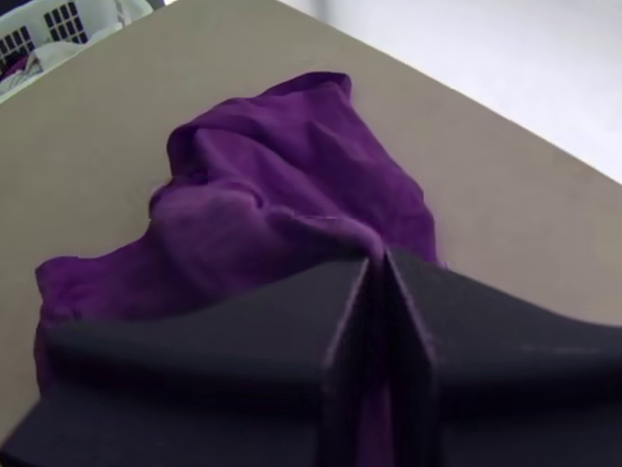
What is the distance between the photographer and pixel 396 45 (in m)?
0.566

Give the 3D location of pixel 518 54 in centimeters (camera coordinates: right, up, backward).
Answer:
(21.7, 18.4, -42.5)

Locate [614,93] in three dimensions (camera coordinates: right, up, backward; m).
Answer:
(0.291, 0.125, -0.361)

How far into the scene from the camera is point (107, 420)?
4.1 centimetres

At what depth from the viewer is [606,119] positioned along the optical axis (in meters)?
0.386

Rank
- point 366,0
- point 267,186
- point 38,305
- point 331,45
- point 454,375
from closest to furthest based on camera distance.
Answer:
1. point 454,375
2. point 267,186
3. point 38,305
4. point 331,45
5. point 366,0

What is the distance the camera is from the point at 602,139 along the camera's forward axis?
406 mm

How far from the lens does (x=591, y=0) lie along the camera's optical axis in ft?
1.039

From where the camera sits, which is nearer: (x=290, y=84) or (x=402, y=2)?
(x=290, y=84)

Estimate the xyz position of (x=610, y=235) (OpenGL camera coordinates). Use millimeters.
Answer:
(227, -11, -304)

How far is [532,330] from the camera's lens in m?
0.050

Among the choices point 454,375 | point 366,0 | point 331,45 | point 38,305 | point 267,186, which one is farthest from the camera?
point 366,0

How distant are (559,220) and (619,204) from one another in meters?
0.060

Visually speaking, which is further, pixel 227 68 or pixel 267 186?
pixel 227 68

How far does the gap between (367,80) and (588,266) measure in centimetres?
28.2

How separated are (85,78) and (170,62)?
0.129m

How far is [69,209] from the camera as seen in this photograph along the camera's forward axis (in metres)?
0.405

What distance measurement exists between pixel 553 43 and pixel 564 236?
20.7cm

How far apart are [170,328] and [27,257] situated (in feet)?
1.356

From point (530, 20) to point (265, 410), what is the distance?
0.464 meters

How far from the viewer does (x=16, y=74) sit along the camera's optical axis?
0.752m

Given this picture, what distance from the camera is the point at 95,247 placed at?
1.230ft

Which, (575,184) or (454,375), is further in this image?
(575,184)
